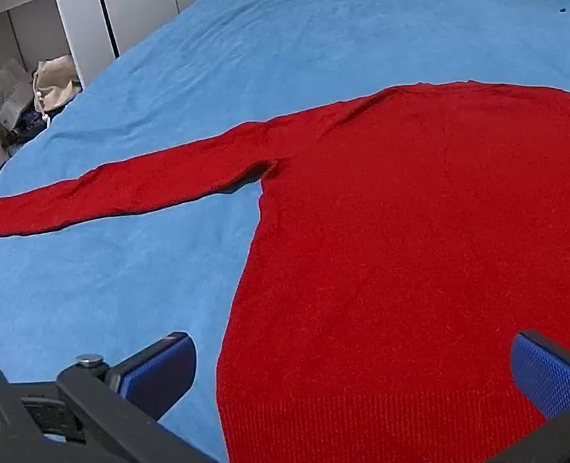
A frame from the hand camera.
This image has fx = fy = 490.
**Taking the surface at 105,219 as the reference, how far behind it is the surface at 519,72 in depth? Report lengths in mm. Number only.**
140

**What distance is the surface at 68,347 from the camera at? Report lengths in mm. Number only.**
403

**Which sits further from the lens, the surface at 132,43 or the surface at 469,165?**
surface at 132,43

**Distance of the surface at 469,165 relative to the surface at 105,219? Report lengths in mm. Number only.**
414

**What's the depth of the surface at 256,299 in this frame? Report lengths in mm. Number only.**
393

